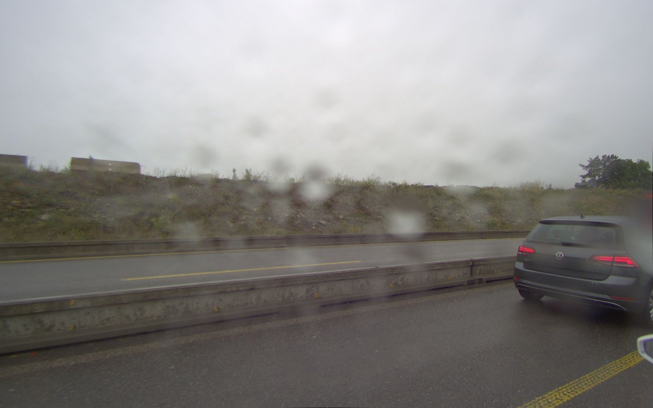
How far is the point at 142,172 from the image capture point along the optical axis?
808 inches

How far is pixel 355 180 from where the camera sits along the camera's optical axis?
28264 millimetres

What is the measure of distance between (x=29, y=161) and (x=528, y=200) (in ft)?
144

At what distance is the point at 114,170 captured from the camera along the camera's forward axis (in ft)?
66.9

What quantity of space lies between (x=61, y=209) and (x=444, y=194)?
2879cm

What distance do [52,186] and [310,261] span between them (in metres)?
15.6

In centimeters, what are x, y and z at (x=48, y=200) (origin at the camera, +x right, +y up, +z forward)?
(-1314, 29, 1567)

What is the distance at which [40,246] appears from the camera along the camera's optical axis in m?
9.27

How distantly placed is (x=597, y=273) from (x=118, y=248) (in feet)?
37.6

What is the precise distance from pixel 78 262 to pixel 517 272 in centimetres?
944

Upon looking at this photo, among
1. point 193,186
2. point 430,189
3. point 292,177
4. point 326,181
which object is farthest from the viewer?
point 430,189

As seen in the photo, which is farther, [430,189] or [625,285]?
[430,189]

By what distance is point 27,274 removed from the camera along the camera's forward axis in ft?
22.4

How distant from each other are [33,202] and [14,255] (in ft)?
27.0

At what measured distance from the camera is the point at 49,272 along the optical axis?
7072 mm

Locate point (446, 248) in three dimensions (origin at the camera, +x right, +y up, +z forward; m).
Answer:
(4.35, -1.51, 12.46)

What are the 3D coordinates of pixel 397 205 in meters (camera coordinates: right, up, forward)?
(5.51, 0.04, 27.11)

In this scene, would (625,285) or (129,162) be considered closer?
(625,285)

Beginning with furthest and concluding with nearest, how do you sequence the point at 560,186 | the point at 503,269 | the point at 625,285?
the point at 560,186 → the point at 503,269 → the point at 625,285

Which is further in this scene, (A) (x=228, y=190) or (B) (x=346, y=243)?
(A) (x=228, y=190)

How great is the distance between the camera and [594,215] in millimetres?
38805

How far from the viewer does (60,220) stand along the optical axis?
49.6 ft

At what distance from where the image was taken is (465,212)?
100 ft
